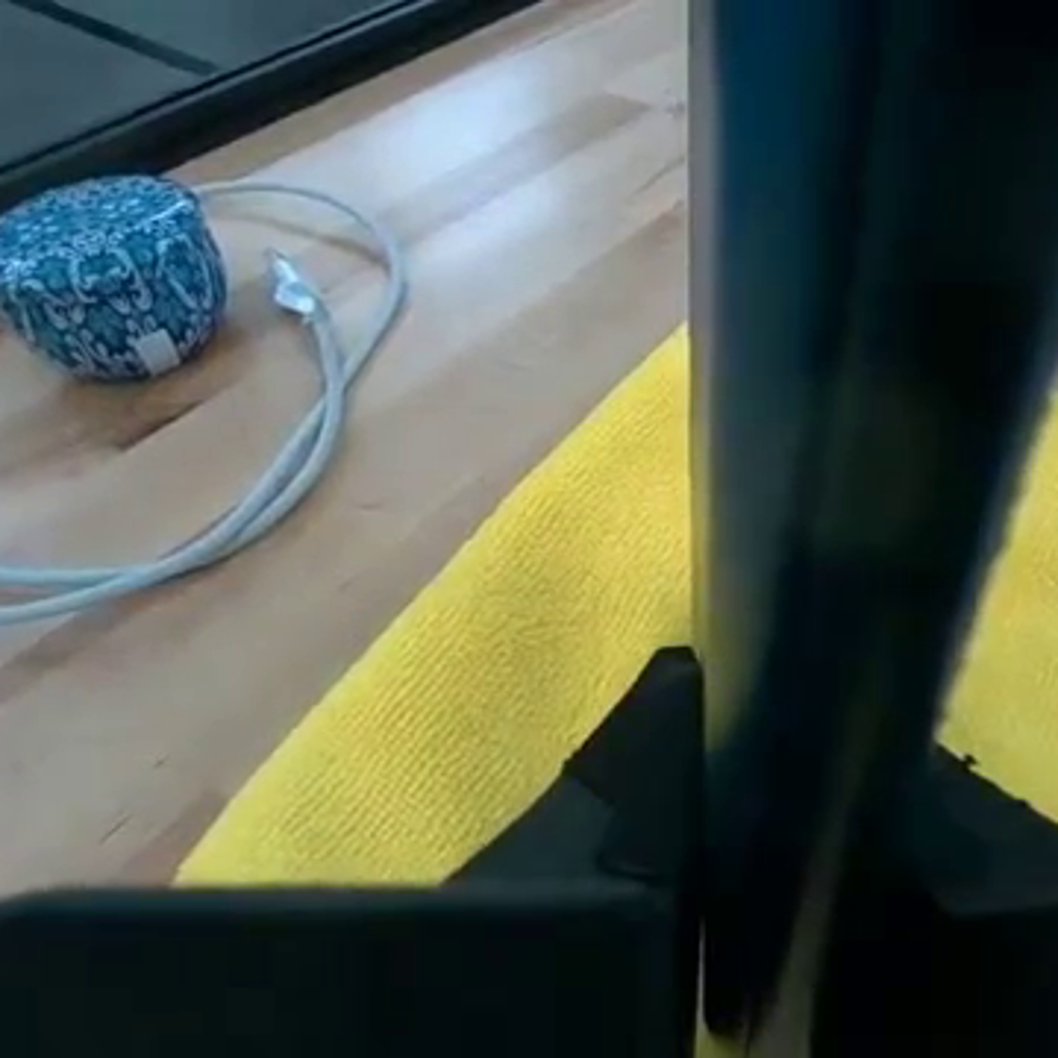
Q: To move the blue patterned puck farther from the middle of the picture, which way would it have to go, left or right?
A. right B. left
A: B. left
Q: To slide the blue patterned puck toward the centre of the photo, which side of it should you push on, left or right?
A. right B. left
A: B. left
